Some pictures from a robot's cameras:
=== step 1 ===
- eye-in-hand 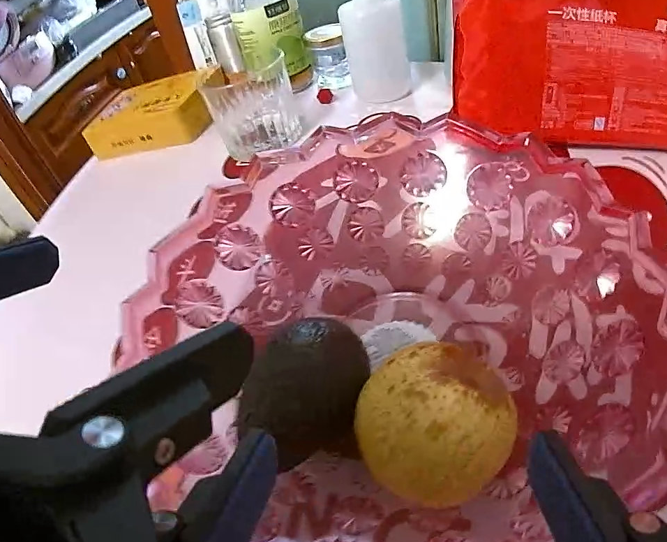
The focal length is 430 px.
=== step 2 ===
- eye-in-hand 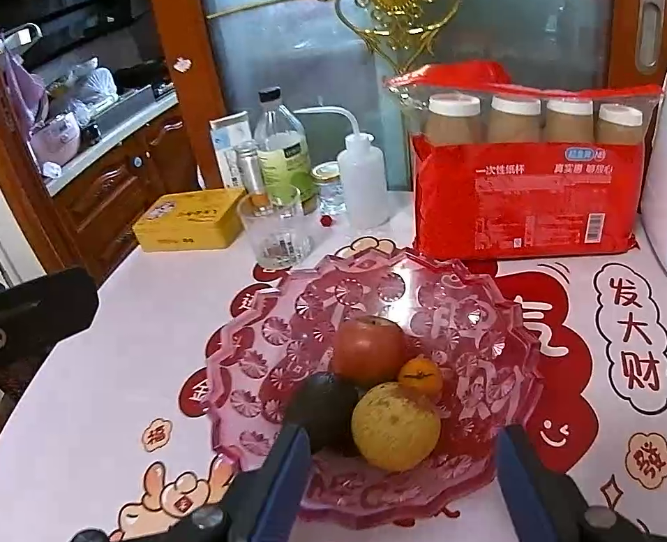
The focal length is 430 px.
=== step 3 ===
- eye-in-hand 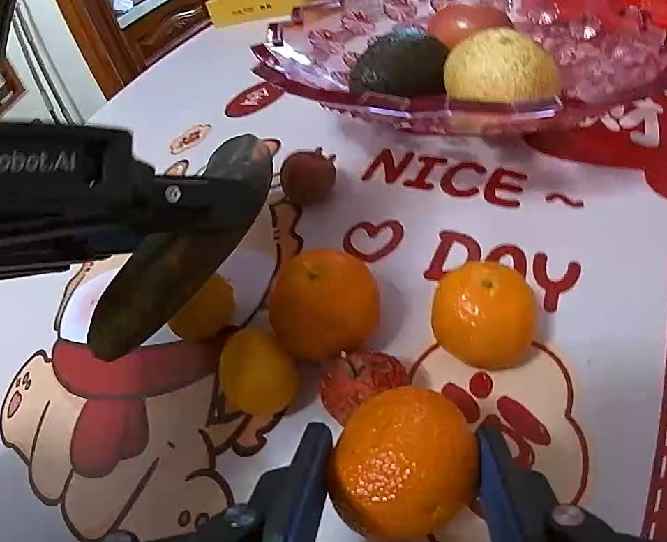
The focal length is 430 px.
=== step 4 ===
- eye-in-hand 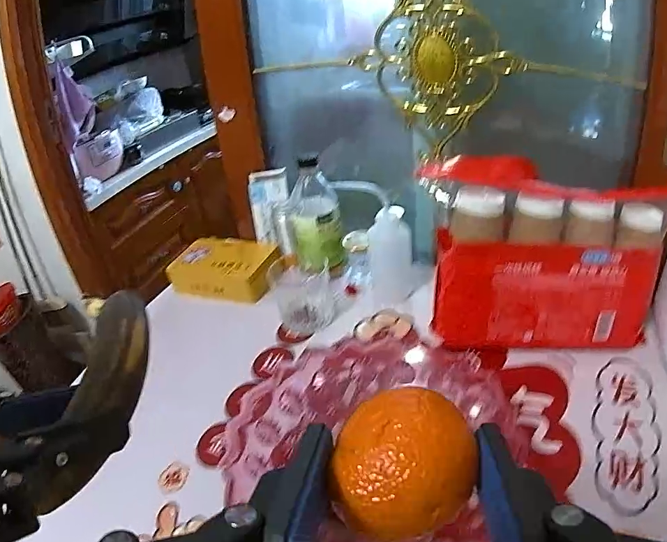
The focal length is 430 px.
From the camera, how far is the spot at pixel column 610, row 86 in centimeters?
44.7 cm
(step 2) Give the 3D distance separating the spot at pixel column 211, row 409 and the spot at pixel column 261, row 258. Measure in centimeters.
27.3 cm
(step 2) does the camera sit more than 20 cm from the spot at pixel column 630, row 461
yes
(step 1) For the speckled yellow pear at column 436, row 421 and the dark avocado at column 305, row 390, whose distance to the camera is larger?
the dark avocado
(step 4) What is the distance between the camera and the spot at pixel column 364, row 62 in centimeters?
59.3 cm
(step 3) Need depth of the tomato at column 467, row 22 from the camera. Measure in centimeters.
25.3 cm
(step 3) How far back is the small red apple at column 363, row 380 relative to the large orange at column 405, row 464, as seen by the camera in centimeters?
4.6 cm
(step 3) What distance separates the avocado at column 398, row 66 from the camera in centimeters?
23.1 cm
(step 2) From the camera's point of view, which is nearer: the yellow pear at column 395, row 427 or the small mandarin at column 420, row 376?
the yellow pear
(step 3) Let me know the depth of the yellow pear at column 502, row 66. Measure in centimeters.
18.8 cm
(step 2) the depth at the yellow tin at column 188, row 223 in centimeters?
62.1 cm
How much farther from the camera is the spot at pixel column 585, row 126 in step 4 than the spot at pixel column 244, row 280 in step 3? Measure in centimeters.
27.4 cm
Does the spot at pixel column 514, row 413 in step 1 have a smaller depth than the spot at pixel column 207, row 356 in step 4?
yes
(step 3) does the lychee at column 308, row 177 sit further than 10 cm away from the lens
yes
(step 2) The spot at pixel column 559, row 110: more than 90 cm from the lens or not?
no
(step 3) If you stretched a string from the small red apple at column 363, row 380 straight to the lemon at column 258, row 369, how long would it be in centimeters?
4.1 cm
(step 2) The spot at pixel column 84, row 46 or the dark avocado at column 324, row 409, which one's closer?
the dark avocado at column 324, row 409
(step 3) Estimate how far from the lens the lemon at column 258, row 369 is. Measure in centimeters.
15.5 cm
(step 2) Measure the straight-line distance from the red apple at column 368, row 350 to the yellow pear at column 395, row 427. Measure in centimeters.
8.8 cm
